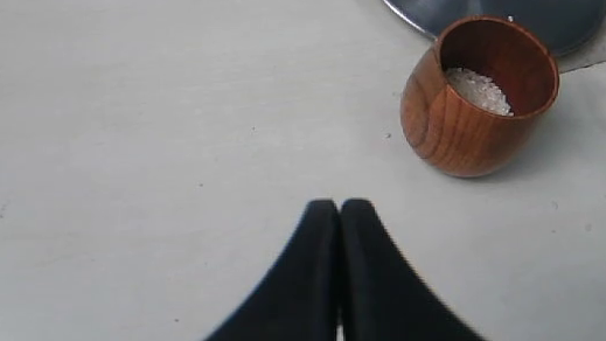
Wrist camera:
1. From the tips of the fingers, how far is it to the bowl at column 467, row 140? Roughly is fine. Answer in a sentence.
The bowl at column 467, row 140 lies roughly 0.19 m from the fingertips.
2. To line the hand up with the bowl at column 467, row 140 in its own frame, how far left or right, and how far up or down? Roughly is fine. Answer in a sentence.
In gripper coordinates, pointing the fingers straight at the bowl at column 467, row 140 calls for a shift of 0.07 m right and 0.06 m down.
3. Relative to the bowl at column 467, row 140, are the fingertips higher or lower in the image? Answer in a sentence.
In the image, the fingertips appear lower than the bowl at column 467, row 140.
